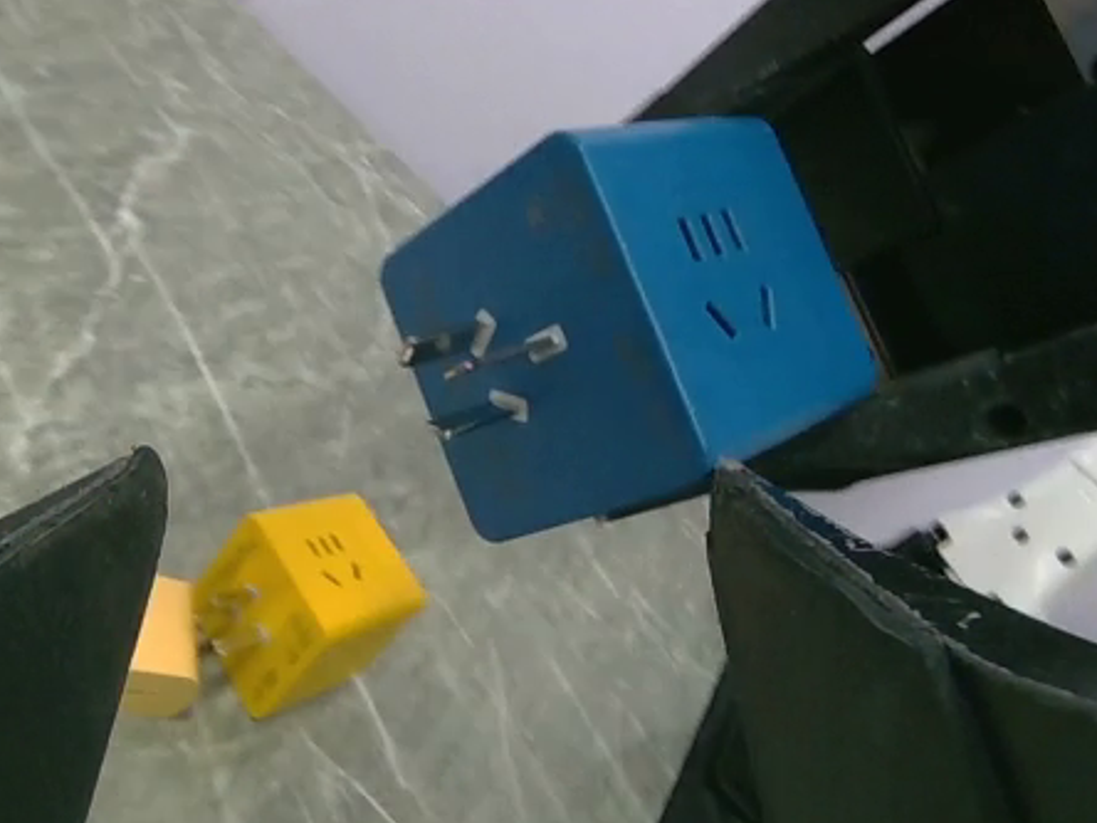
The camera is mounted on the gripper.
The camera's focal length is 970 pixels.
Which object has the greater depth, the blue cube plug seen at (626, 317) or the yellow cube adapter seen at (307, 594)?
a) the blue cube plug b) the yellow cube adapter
b
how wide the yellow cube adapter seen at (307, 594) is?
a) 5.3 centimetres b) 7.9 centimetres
b
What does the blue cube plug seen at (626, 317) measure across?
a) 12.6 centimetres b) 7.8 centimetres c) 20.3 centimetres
b
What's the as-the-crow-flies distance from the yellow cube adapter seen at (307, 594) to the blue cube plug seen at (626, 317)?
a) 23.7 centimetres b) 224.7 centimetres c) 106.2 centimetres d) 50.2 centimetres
a
